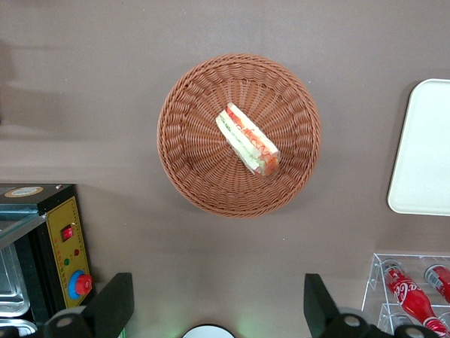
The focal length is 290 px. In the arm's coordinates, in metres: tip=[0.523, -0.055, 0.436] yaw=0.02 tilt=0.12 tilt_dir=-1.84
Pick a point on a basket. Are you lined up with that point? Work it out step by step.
Basket: pixel (203, 165)
Where the gripper would land: (241, 158)
Gap right in the picture ≈ -0.079 m
Gap up in the picture ≈ -0.031 m
Picture right, in the arm's axes = (cos(yaw), sin(yaw)) = (cos(0.02), sin(0.02)) = (1.000, 0.020)
Picture up, in the arm's axes = (-sin(yaw), cos(yaw)) = (-0.020, 1.000)
Move = gap right · picture right + gap up · picture up = -0.079 · (1.000, 0.020) + (-0.031) · (-0.020, 1.000) = (-0.078, -0.033) m
New position = tip + move = (0.523, -0.055) + (-0.078, -0.033) = (0.445, -0.088) m
Distance to move = √((-0.078)² + (-0.033)²) = 0.085 m
Lined up (within 0.02 m)? 0.085 ≥ 0.02, so no
